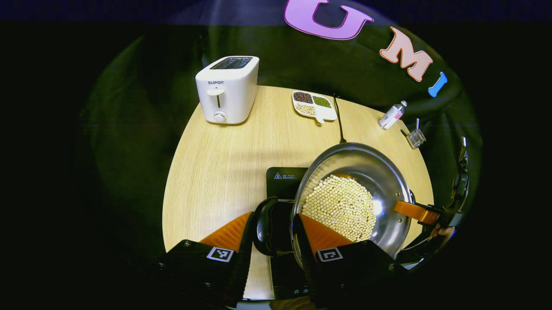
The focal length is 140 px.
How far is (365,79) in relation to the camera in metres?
0.414

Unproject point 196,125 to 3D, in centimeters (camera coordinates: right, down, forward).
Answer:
(-21.0, -9.6, 31.5)

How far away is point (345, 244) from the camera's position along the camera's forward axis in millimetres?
71

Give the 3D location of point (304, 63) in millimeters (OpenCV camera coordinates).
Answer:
(110, -407, 403)

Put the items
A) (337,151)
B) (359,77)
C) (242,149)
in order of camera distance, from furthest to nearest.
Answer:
(359,77)
(242,149)
(337,151)

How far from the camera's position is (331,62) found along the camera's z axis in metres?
0.377

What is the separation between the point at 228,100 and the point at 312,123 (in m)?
0.259

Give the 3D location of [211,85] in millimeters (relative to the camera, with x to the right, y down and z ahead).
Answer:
(-123, -155, 210)

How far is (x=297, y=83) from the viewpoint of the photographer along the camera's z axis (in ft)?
1.633

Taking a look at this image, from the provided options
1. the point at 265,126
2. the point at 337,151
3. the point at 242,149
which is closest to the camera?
the point at 337,151

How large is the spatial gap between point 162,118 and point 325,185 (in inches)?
20.26

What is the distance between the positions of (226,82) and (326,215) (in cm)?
32.2

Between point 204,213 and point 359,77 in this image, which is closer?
point 204,213

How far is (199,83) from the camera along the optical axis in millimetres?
203

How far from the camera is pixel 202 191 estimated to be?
235 mm

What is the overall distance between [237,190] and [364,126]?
524mm

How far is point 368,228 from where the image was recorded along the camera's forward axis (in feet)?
0.625

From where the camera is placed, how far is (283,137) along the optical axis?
0.351 meters

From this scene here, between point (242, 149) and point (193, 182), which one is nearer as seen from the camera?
point (193, 182)

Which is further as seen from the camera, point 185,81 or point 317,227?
point 185,81

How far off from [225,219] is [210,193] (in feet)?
0.209

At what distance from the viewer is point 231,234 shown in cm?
9.2

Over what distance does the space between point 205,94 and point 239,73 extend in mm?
84
